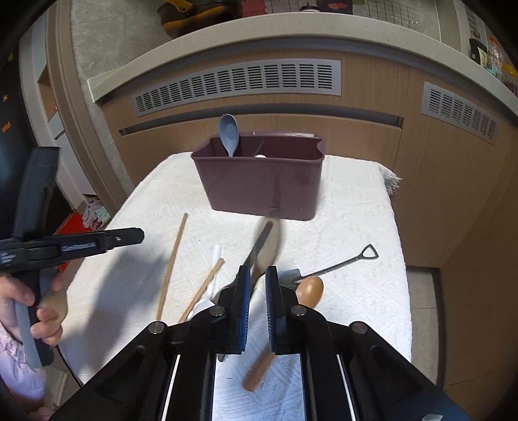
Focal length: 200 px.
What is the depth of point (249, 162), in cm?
24.9
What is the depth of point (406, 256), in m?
0.584
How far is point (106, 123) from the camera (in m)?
0.537
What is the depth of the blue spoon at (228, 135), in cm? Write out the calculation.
Actual span ≈ 3.3 cm
Opposite edges: (219, 138), (239, 132)
Span in pixels = sqrt((239 - 219)^2 + (138 - 132)^2) = 21 px
Distance = focal length * actual span / span in pixels = 200 * 3.3 / 21 = 31.4 cm
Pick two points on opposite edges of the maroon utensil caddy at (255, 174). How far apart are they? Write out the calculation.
Actual span ≈ 13.1 cm
Opposite edges: (251, 214), (260, 133)
Span in pixels = sqrt((260 - 251)^2 + (214 - 133)^2) = 81 px
